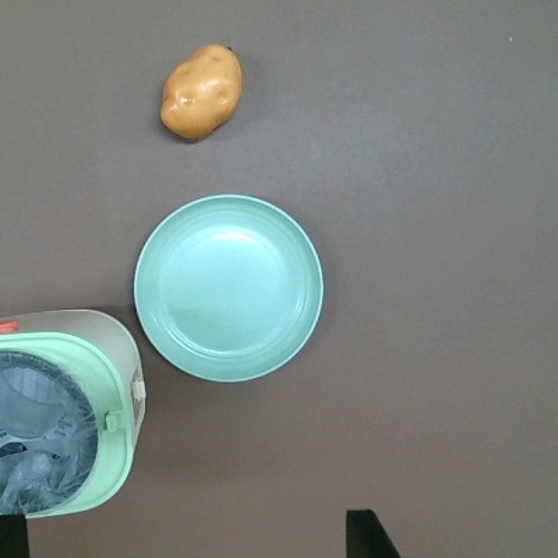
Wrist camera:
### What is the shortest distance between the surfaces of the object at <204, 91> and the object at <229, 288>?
roughly 2.3 inches

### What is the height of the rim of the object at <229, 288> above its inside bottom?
roughly 0.7 inches

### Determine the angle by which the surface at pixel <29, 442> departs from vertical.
roughly 80 deg

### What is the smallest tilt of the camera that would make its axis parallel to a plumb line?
roughly 9 deg

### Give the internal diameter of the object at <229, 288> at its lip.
roughly 7.4 inches

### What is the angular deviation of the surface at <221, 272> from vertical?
roughly 89 deg

